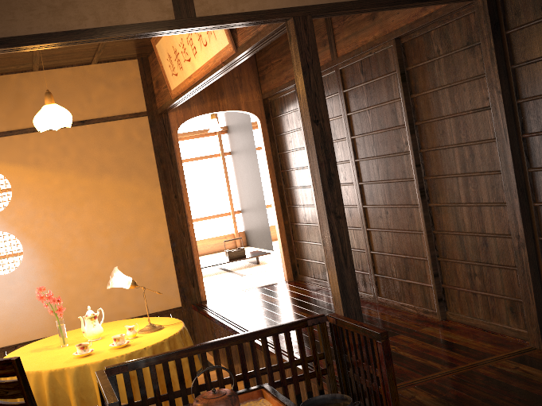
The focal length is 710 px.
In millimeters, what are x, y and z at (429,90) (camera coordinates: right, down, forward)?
(1047, -749, 4706)

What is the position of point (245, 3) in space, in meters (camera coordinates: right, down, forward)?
(-0.13, -0.99, 3.48)

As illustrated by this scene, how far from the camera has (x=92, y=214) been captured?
23.0ft

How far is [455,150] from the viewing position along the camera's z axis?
4.58 meters

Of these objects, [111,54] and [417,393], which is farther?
[111,54]

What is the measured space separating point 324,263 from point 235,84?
2.14m

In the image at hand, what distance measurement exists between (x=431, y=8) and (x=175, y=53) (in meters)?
2.23

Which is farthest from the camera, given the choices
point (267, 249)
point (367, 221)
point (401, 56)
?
point (267, 249)

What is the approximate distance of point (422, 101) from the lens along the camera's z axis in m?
4.84

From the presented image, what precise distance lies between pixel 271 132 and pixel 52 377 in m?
3.98

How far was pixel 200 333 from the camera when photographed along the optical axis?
7.14m

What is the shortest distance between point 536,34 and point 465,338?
1.90m

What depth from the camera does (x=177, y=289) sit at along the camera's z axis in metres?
7.29

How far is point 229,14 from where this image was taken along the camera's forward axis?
3.44m

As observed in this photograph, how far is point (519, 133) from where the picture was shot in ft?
13.0

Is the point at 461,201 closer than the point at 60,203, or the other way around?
the point at 461,201

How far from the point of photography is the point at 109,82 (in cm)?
707

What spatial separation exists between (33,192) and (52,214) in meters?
0.27

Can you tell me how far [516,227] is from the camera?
405 cm

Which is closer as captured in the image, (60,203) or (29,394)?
(29,394)

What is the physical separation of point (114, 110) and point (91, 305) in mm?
1982

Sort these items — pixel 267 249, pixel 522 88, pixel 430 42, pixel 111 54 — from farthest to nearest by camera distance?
1. pixel 267 249
2. pixel 111 54
3. pixel 430 42
4. pixel 522 88

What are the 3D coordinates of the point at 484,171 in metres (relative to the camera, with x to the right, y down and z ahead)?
(1.30, -0.19, 4.35)
